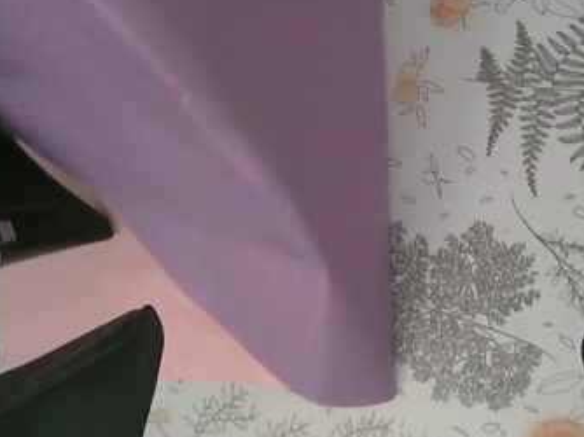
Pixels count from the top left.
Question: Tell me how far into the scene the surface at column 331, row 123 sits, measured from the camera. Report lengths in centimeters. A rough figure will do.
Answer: around 29 centimeters

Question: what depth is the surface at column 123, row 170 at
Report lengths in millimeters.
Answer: around 301 millimeters

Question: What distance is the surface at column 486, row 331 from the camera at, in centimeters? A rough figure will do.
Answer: around 32 centimeters

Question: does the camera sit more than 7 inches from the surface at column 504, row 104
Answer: yes

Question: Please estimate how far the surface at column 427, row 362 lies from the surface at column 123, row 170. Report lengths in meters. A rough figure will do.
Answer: around 0.17 meters

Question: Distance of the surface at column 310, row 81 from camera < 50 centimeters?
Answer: yes

